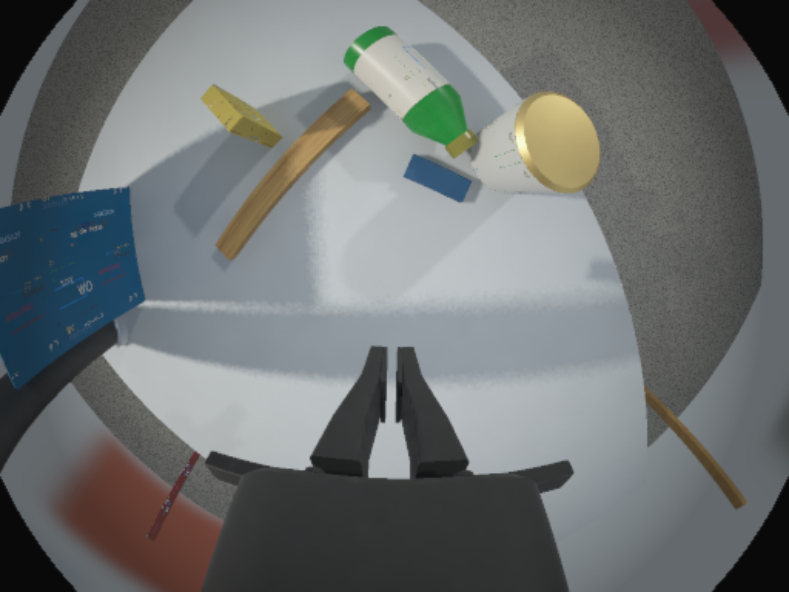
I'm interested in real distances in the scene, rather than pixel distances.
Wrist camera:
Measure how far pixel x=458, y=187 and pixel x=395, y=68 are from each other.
roughly 12 centimetres
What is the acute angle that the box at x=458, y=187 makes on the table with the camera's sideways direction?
roughly 23°
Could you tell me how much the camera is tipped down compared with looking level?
roughly 70°
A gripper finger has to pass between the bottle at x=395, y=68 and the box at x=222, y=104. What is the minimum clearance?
roughly 9 centimetres
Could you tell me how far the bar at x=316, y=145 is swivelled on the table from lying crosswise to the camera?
roughly 43°
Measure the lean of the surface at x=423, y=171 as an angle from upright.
roughly 89°
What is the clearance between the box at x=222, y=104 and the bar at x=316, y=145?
roughly 2 centimetres
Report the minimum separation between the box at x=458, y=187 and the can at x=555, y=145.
roughly 1 centimetre
